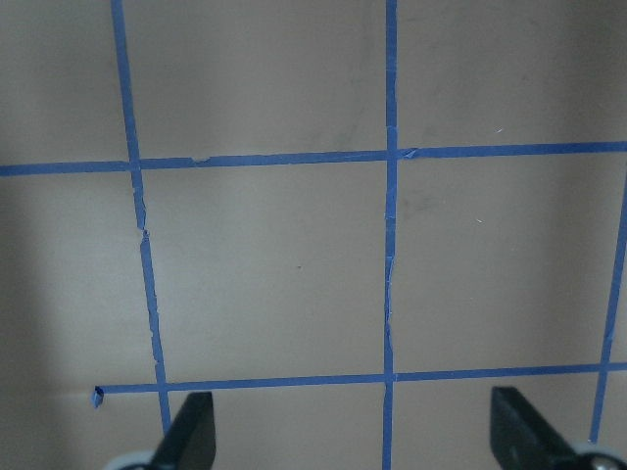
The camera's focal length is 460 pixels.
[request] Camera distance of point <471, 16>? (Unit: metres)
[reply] 0.402 metres
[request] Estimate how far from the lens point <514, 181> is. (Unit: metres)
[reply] 0.439 metres
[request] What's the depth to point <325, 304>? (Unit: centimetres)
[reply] 46.5 centimetres
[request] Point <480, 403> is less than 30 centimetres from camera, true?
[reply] No
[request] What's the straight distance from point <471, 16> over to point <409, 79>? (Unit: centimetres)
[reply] 7.5 centimetres
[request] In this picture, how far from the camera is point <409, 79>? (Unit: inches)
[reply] 16.3 inches
